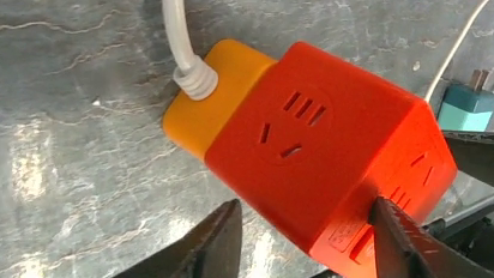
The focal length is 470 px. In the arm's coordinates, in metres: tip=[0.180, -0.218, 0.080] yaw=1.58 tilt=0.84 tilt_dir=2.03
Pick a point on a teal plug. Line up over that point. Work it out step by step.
Teal plug: pixel (468, 106)
Where the gripper would land: (306, 208)
Error right in the picture ≈ 0.220 m
Error up in the picture ≈ -0.061 m (measured parallel to the ground, though from here the point appears above the landing spot)
Picture right, in the arm's axes = (cos(yaw), sin(yaw)) = (cos(1.58), sin(1.58)) = (-0.009, 1.000)
Picture up, in the arm's axes = (-sin(yaw), cos(yaw)) = (-1.000, -0.009)
Move = error right × picture right + error up × picture up = 0.220 × (-0.009, 1.000) + (-0.061) × (-1.000, -0.009) = (0.059, 0.221) m
Goal = tip + move = (0.180, -0.218) + (0.059, 0.221) = (0.239, 0.003) m
Distance to move = √(0.059² + 0.221²) = 0.229 m
Lined up before the move (within 0.02 m)? 0.229 ≥ 0.02, so no
